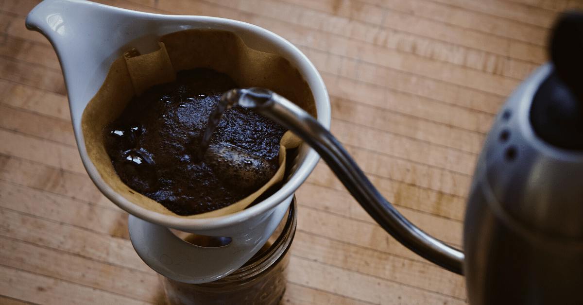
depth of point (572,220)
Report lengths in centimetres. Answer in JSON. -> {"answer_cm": 16.2}
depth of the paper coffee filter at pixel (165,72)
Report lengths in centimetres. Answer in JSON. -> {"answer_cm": 30.6}
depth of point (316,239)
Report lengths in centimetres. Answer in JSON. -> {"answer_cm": 44.2}
